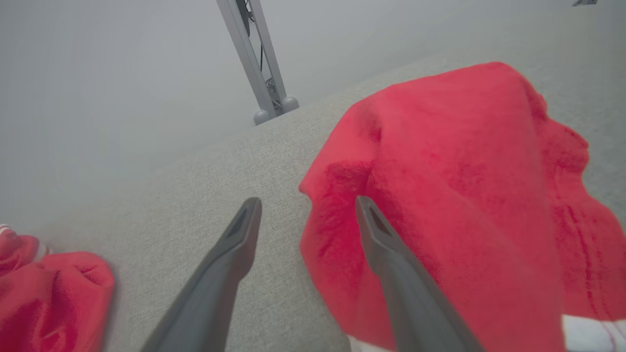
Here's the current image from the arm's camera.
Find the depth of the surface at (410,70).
0.328 m
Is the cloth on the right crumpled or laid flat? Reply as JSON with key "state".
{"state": "crumpled"}
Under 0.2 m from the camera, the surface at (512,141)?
yes
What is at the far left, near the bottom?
A piece of red fabric
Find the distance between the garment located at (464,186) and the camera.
0.106 m
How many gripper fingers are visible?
There are two gripper fingers.
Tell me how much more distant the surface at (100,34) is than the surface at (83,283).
0.209 m
